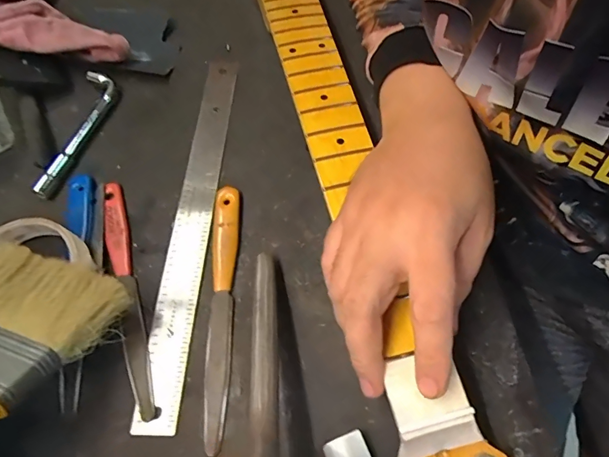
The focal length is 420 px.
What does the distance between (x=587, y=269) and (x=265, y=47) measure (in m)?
0.373

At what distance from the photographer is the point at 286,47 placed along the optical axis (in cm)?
37.8

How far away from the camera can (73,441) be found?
0.269m

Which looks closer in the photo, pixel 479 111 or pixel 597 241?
pixel 479 111

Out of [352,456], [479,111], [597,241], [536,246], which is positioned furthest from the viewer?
[536,246]

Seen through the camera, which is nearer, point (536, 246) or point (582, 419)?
point (536, 246)

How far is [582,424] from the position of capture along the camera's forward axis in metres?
0.482

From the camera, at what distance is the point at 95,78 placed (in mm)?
401

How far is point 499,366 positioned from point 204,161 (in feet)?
0.908

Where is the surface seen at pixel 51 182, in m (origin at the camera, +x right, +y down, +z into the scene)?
(-0.202, -0.037, 0.352)

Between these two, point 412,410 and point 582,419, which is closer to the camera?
point 412,410

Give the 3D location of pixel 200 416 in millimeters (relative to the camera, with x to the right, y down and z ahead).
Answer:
(-65, 119, 267)

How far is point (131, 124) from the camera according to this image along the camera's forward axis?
0.392 metres

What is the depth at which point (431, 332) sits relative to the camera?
0.209 meters

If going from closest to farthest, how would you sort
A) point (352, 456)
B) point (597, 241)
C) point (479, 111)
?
1. point (352, 456)
2. point (479, 111)
3. point (597, 241)

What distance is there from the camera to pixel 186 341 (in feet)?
0.950

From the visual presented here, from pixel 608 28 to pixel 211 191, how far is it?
281 mm

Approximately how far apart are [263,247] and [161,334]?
0.093 metres

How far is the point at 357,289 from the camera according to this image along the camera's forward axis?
22.6cm

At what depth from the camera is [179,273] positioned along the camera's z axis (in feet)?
1.026

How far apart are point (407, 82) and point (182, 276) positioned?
21.4 cm

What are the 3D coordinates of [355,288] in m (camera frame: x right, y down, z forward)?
(0.028, 0.033, 0.227)

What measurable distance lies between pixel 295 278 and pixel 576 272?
25.7cm
